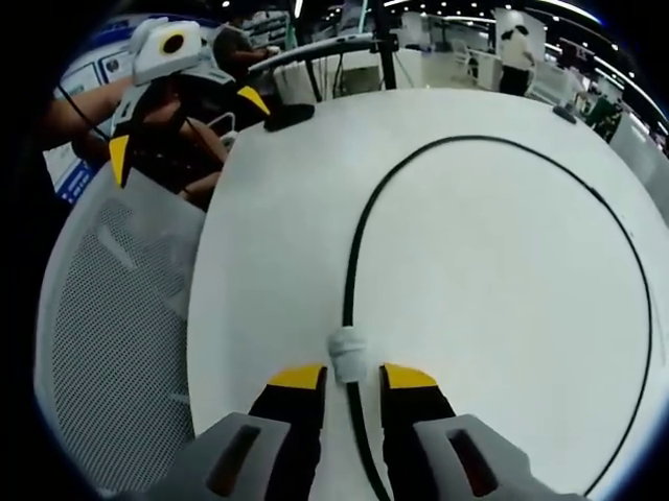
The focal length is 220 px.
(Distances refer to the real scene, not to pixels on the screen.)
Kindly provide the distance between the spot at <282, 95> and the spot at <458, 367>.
169.0 cm.

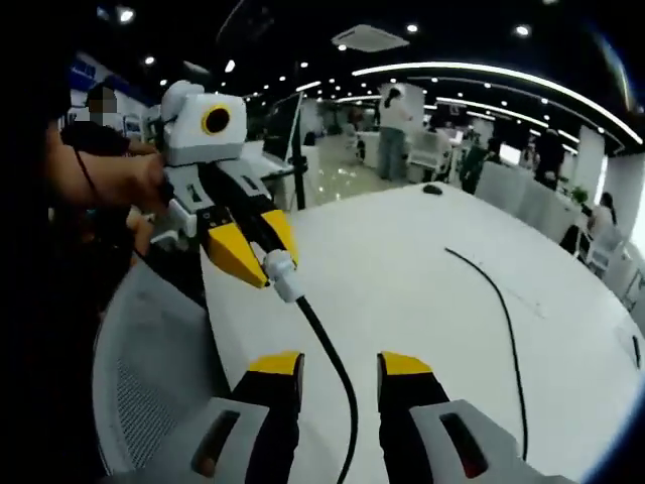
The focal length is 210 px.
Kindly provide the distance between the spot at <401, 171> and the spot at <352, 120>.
278.0 cm.

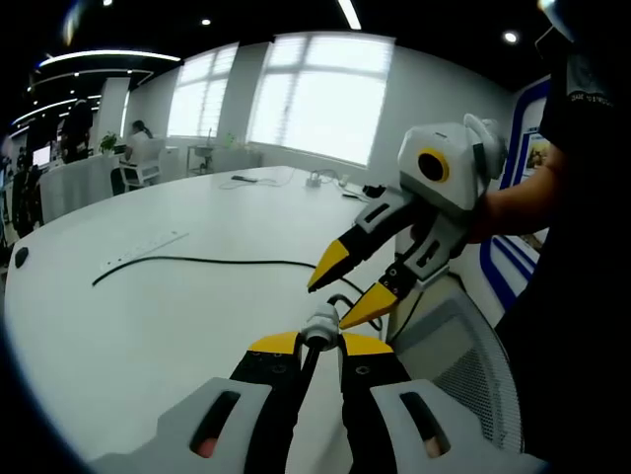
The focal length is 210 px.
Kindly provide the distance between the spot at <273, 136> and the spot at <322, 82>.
102.1 cm.

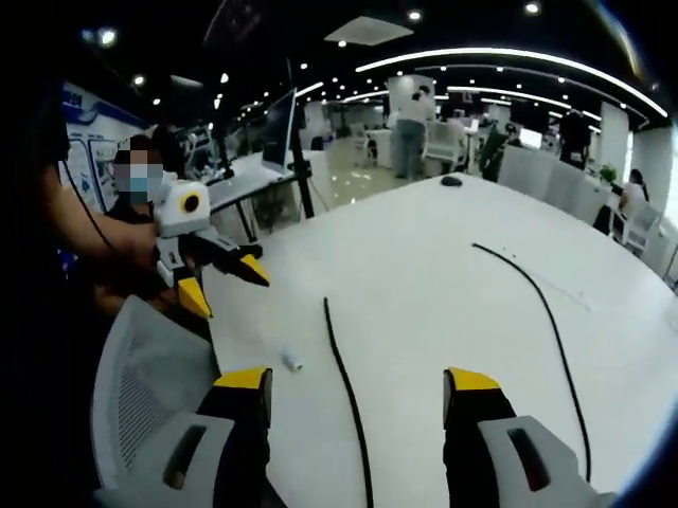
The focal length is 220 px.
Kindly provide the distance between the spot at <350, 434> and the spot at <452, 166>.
310.8 cm.

